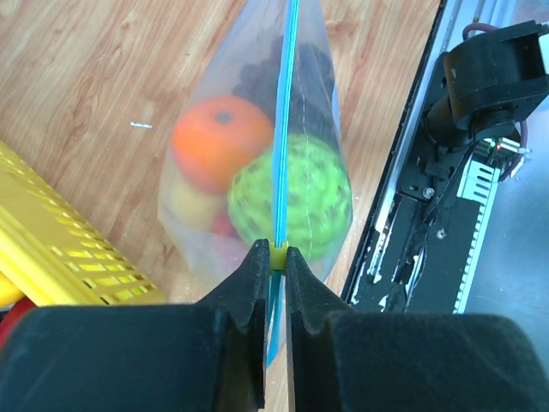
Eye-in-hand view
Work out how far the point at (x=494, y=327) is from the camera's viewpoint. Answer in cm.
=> It's 3.4 cm away.
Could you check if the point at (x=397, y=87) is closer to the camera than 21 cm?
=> No.
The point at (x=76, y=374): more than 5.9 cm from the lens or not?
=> No.
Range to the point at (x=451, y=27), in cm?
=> Approximately 44.5 cm.
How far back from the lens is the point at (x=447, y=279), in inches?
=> I'd say 15.3 in.
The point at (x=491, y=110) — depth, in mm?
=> The camera is 292 mm from the point at (x=491, y=110).
